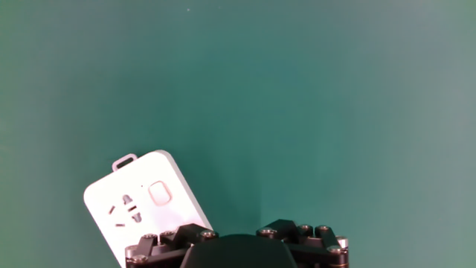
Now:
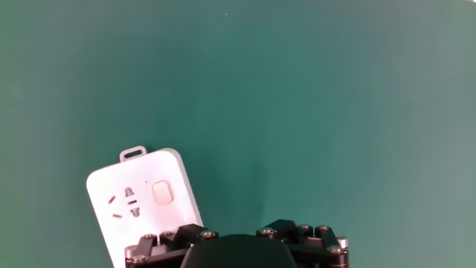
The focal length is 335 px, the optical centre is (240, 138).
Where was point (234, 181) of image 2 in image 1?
[230, 171]
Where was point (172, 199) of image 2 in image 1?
[170, 198]
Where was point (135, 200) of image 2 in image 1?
[135, 206]
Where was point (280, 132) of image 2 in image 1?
[266, 115]
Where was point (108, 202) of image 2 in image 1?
[109, 213]
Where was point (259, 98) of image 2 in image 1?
[239, 86]
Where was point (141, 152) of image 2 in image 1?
[132, 159]
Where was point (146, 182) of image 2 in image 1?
[141, 186]
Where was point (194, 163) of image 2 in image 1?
[187, 161]
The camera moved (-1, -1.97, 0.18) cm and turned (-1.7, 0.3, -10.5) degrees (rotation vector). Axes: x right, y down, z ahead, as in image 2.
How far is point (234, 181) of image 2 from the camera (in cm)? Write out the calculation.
Same point in image 1: (230, 171)
Lens distortion: small
Corrected for the turn = (230, 171) rotated by (1.7, -0.3, 10.5) degrees = (223, 159)
Shift in y = 159 - 181 = -22 px
Pixels from centre = 159 - 138 = 21 px
Depth = (focal length · move down - pixels from centre · move ahead) / shift = (335 · (-1.97) - 21 · 0.18) / (-22) = (-659.95 - 3.78) / (-22) = -663.73 / (-22) = 30.2 cm
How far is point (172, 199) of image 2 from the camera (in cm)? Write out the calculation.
Same point in image 1: (170, 198)
Lens distortion: small
Corrected for the turn = (170, 198) rotated by (1.7, -0.3, 10.5) degrees = (160, 174)
Shift in y = 174 - 199 = -25 px
Pixels from centre = 174 - 138 = 36 px
Depth = (focal length · move down - pixels from centre · move ahead) / shift = (335 · (-1.97) - 36 · 0.18) / (-25) = (-659.95 - 6.48) / (-25) = -666.43 / (-25) = 26.7 cm
